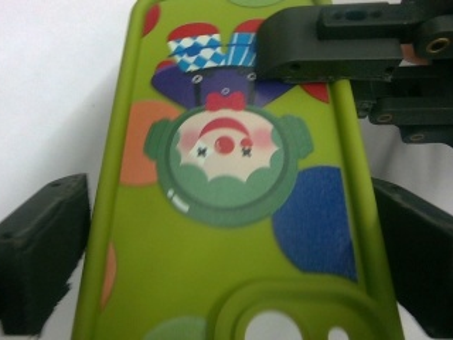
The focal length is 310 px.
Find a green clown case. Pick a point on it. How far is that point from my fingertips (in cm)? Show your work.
Where the fingertips would meet: pixel (219, 187), depth ≈ 11.2 cm
Green clown case: pixel (235, 251), depth ≈ 7.0 cm
Ahead = object depth − fingertip depth = 7.0 − 11.2 = -4.2 cm
Right of the fingertips ≈ 0.0 cm
Down from the fingertips ≈ 1.2 cm
Distance = √(ahead² + right² + down²) = √((-4.2)² + 0.0² + 1.2²) = 4.4 cm
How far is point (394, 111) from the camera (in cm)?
9.9
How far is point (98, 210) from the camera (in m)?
0.077
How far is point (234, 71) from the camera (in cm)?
9.1
